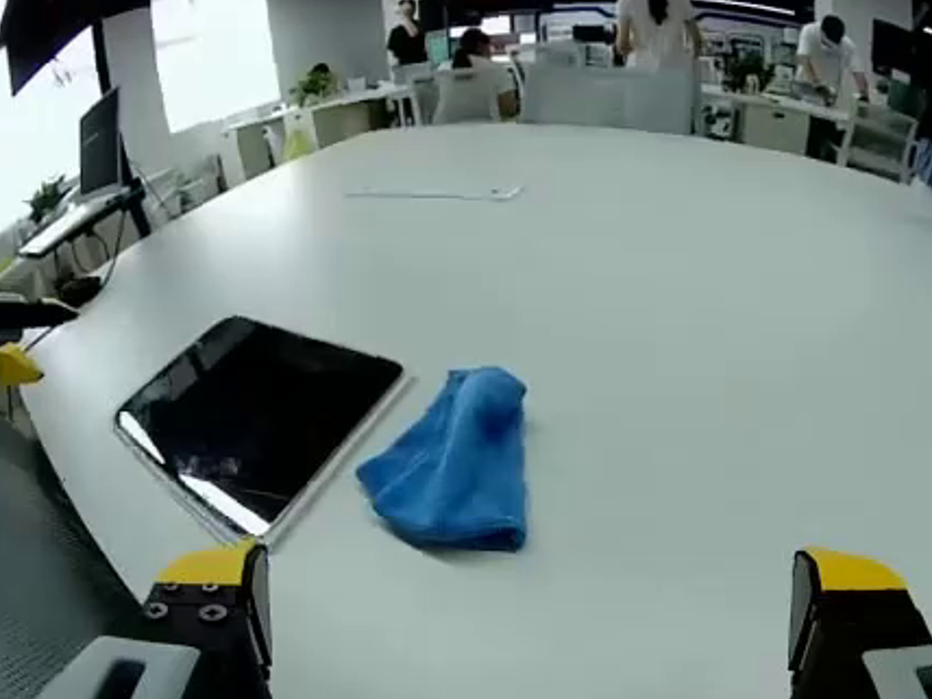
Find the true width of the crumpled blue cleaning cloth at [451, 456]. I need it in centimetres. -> Edge to edge, the crumpled blue cleaning cloth at [451, 456] spans 8.4 cm.
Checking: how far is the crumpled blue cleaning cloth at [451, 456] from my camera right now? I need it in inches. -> The crumpled blue cleaning cloth at [451, 456] has a depth from the camera of 8.7 in.
